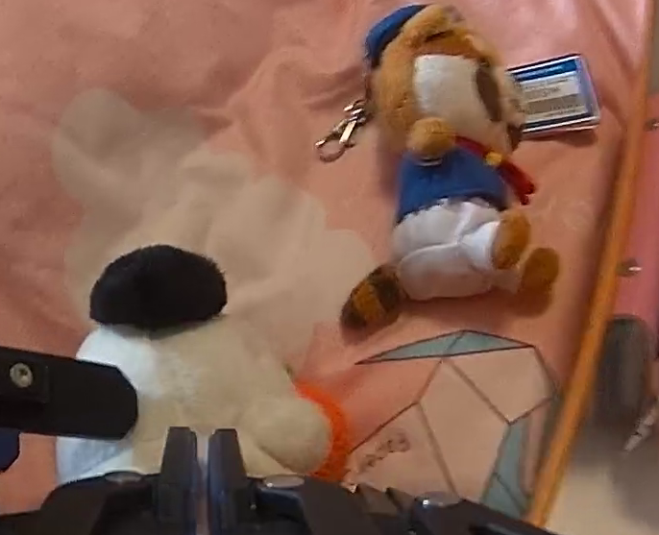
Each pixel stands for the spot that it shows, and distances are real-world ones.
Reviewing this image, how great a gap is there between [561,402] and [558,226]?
0.076 meters

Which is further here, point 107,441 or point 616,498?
point 616,498

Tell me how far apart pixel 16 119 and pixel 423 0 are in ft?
0.666

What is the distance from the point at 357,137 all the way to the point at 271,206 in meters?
0.054

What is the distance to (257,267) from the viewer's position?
11.58 inches

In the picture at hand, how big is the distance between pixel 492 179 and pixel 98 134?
15.9cm

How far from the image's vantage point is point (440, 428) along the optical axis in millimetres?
251

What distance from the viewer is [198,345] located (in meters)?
0.183

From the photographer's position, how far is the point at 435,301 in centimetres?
27.5

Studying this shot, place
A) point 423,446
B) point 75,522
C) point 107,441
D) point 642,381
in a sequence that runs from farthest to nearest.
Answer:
1. point 423,446
2. point 642,381
3. point 107,441
4. point 75,522

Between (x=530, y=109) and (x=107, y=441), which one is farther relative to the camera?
(x=530, y=109)

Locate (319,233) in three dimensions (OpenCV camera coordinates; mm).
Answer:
(-4, -14, 298)

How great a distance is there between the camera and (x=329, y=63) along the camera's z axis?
0.340m

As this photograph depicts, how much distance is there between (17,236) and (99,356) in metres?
0.099

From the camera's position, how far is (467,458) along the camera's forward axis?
24.7 centimetres

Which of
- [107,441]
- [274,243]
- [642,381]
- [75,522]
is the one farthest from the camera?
[274,243]

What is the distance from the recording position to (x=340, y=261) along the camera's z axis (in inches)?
11.39

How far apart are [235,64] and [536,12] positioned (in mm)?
154

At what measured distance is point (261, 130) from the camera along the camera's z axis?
1.080 ft

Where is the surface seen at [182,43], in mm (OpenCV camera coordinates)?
(-66, -104, 318)

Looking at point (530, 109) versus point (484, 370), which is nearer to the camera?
point (484, 370)

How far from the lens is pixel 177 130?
1.041 ft

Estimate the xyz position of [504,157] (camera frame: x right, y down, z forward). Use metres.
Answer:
(0.070, -0.043, 0.277)
